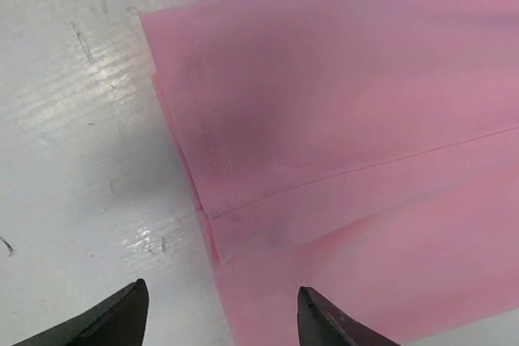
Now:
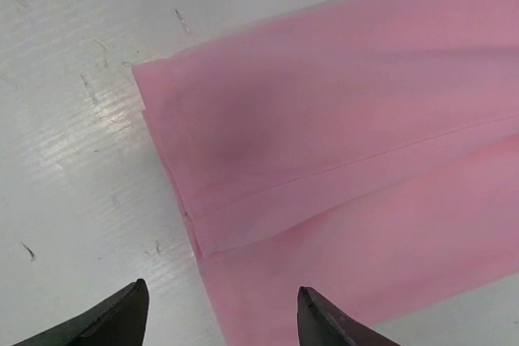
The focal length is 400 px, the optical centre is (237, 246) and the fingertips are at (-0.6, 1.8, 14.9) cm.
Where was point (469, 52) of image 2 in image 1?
out of view
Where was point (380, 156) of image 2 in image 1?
[437, 151]
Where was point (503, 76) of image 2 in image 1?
out of view
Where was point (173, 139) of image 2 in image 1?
[190, 115]
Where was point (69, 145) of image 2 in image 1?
[56, 115]
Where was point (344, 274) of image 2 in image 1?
[380, 287]
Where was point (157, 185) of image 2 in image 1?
[165, 171]
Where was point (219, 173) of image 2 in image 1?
[244, 161]
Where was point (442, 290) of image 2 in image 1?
[485, 307]
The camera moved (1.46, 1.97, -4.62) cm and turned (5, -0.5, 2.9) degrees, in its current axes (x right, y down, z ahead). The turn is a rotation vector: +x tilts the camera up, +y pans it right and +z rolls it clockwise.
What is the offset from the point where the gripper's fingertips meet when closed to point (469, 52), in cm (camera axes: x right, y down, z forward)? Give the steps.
In image 1: out of view, so can't triangulate
Estimated depth ≈ 24.5 cm
Right of the camera ≈ 14.4 cm
Down from the camera ≈ -12.1 cm
Offset = (right, down, depth) - fingertips = (14.4, -12.1, 24.5) - (-0.6, 1.8, 14.9) = (15.0, -13.9, 9.6) cm
If I closed now, would that point be between the fingertips? no
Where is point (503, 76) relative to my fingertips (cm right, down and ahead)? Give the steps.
In image 1: out of view, so can't triangulate
Estimated depth ≈ 25.2 cm
Right of the camera ≈ 17.0 cm
Down from the camera ≈ -10.9 cm
Offset = (right, down, depth) - fingertips = (17.0, -10.9, 25.2) - (-0.6, 1.8, 14.9) = (17.6, -12.7, 10.3) cm
If I closed now, would that point be between the fingertips? no
